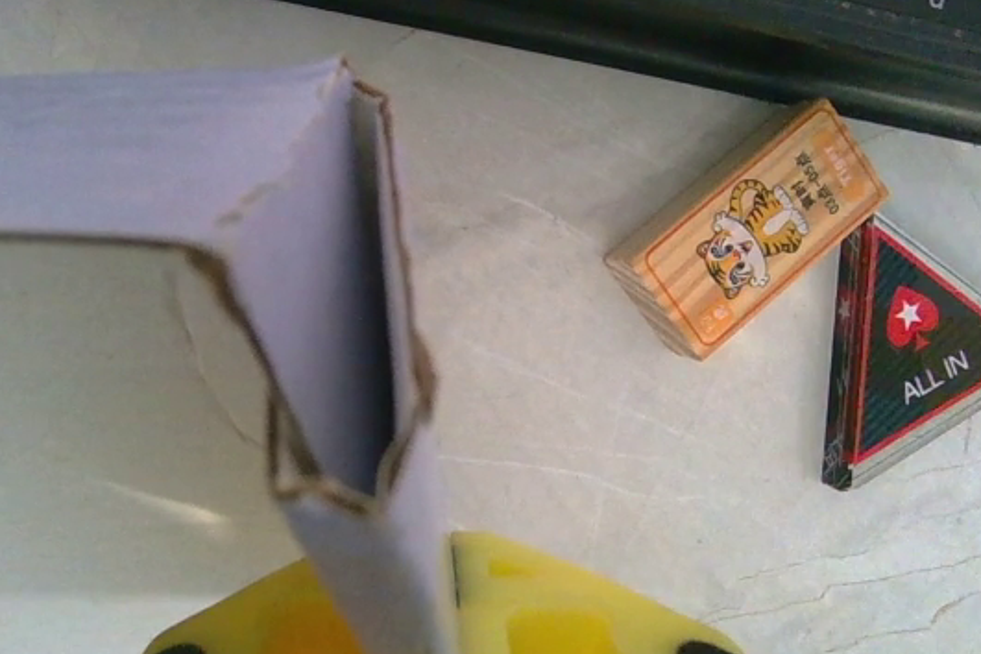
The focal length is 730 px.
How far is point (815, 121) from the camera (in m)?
0.161
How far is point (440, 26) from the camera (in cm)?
15.7
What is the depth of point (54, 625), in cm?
15.2
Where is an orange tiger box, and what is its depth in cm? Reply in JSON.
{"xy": [791, 189], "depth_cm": 16.1}
